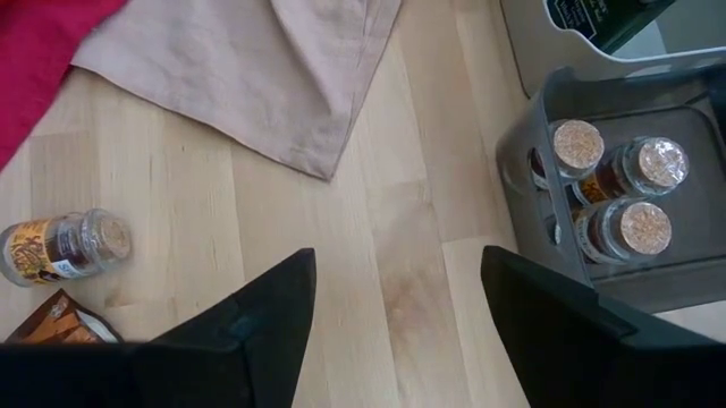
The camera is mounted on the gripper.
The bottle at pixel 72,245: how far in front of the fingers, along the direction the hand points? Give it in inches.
3.9 inches

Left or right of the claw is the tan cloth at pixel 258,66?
Left

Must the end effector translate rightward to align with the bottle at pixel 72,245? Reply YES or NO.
NO

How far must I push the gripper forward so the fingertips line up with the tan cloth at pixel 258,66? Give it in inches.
8.0 inches

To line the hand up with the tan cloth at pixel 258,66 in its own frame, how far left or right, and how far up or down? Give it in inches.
Left 3.6 inches, up 2.2 inches

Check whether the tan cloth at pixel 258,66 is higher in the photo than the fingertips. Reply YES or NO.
YES

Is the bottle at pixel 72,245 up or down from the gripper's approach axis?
Down

